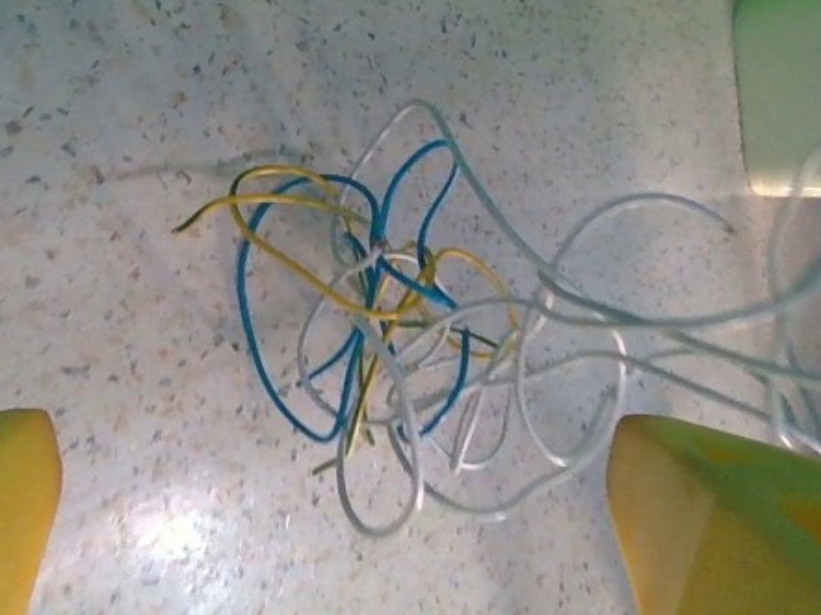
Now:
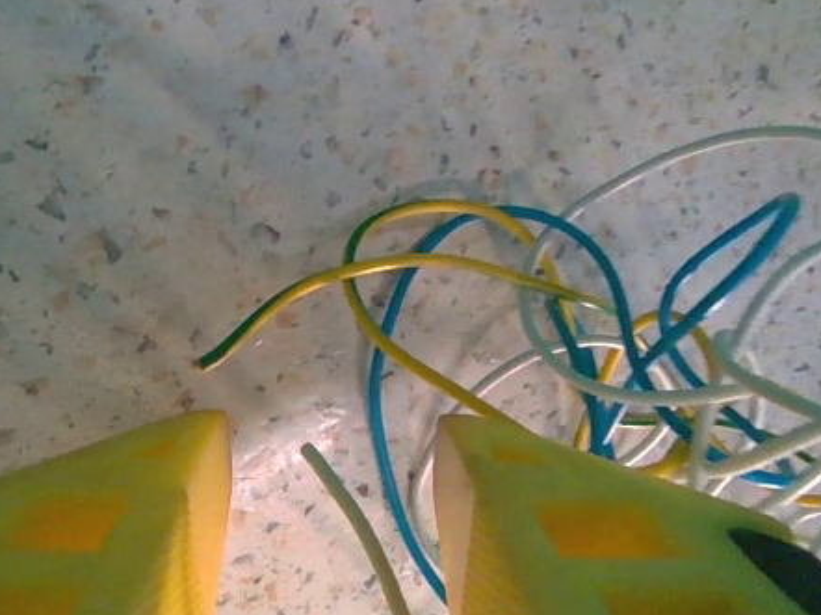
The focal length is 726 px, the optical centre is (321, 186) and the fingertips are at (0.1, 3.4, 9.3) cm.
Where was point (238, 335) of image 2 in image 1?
[167, 235]
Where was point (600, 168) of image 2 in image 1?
[371, 162]
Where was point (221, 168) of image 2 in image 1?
[160, 137]
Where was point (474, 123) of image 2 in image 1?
[299, 127]
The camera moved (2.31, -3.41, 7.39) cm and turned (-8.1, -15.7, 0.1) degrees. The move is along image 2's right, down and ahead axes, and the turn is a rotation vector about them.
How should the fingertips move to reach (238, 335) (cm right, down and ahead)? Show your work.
Same point in image 1: (167, 235)
Lens distortion: small
With the camera's turn undone = (167, 235) rotated by (8.1, 15.7, -0.1) degrees = (369, 132)
Shift in y = 132 - 335 = -203 px
Pixels from centre = 132 - 186 = -54 px
Depth = (focal length * move down - pixels from centre * move ahead) / shift = (726 * (-3.41) - (-54) * 7.39) / (-203) = (-2475.66 - (-399.06)) / (-203) = -2076.6 / (-203) = 10.2 cm
Right of the camera = (x - centre x) * depth / focal length = (238 - 321) * 10.2 / 726 = -1.2 cm
Down from the camera = (y - centre y) * depth / focal length = (335 - 186) * 10.2 / 726 = 2.1 cm
From the fingertips = (right, down, depth) - fingertips = (-1.2, 2.1, 10.2) - (0.1, 3.4, 9.3) = (-1.3, -1.3, 0.9) cm
Between the fingers? maybe
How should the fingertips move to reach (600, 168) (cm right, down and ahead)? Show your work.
Same point in image 1: (371, 162)
Lens distortion: small
With the camera's turn undone = (371, 162) rotated by (8.1, 15.7, -0.1) degrees = (583, 53)
Shift in y = 53 - 168 = -115 px
Pixels from centre = 53 - 186 = -133 px
Depth = (focal length * move down - pixels from centre * move ahead) / shift = (726 * (-3.41) - (-133) * 7.39) / (-115) = (-2475.66 - (-982.87)) / (-115) = -1492.79 / (-115) = 13.0 cm
Right of the camera = (x - centre x) * depth / focal length = (600 - 321) * 13.0 / 726 = 5.0 cm
Down from the camera = (y - centre y) * depth / focal length = (168 - 186) * 13.0 / 726 = -0.3 cm
From the fingertips = (right, down, depth) - fingertips = (5.0, -0.3, 13.0) - (0.1, 3.4, 9.3) = (4.9, -3.7, 3.7) cm
Between the fingers? no
